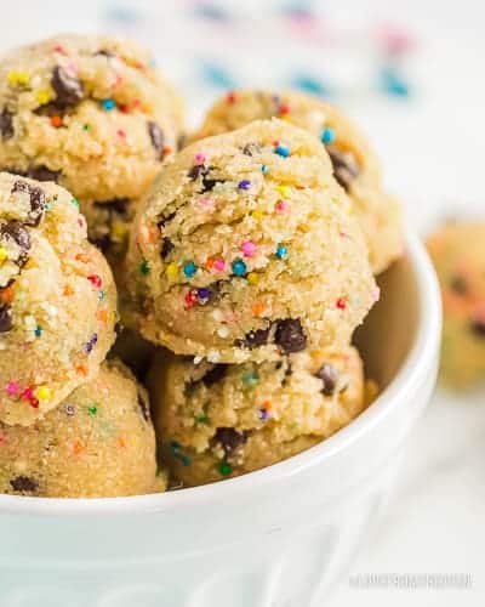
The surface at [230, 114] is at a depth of 29.3 cm.
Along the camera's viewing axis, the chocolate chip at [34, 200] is 24.7 cm out.
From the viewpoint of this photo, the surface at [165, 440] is 27.2 cm away.
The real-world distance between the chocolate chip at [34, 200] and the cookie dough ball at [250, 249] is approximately 3.8 cm.
